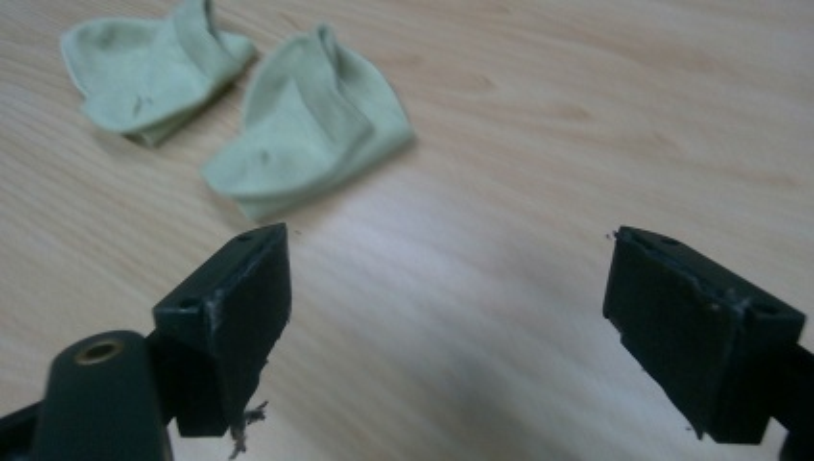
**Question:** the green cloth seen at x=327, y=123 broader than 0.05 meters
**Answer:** Yes

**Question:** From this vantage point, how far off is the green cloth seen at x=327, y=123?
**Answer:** Roughly 0.184 meters

